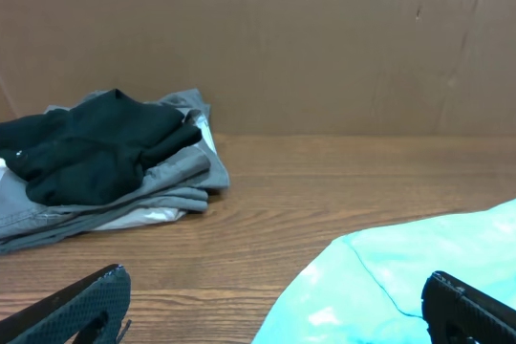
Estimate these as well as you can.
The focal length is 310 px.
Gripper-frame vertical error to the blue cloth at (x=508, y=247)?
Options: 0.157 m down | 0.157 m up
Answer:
0.157 m down
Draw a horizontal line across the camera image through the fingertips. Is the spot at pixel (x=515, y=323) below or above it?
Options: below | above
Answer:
below
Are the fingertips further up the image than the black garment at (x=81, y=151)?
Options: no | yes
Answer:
no
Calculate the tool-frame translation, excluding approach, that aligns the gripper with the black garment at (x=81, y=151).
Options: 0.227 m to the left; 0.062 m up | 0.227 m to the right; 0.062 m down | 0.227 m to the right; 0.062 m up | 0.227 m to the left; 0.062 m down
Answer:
0.227 m to the left; 0.062 m down
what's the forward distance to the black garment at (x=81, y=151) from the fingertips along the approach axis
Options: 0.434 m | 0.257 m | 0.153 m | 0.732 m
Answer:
0.257 m
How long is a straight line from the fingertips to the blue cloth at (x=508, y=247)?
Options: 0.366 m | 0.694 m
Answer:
0.366 m
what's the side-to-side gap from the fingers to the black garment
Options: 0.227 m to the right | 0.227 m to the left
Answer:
0.227 m to the left
